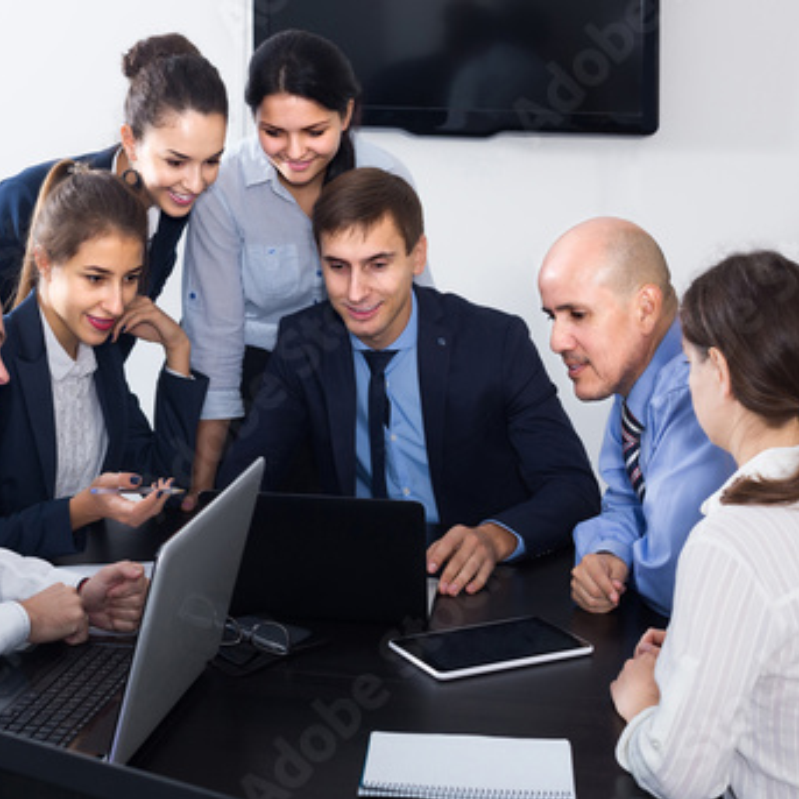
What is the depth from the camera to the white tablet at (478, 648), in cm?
167.0
